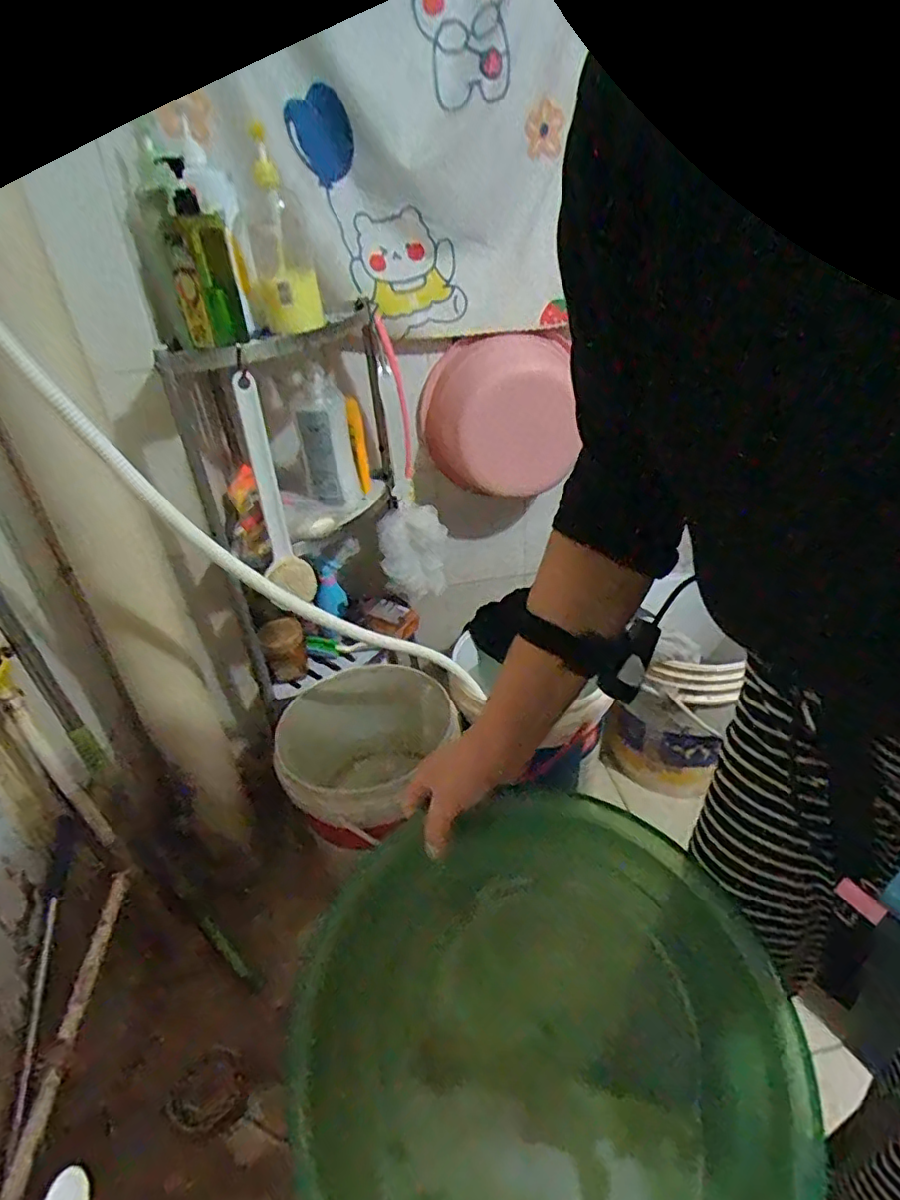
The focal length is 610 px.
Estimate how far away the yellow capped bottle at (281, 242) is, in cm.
92.1
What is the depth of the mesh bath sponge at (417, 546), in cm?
125.7
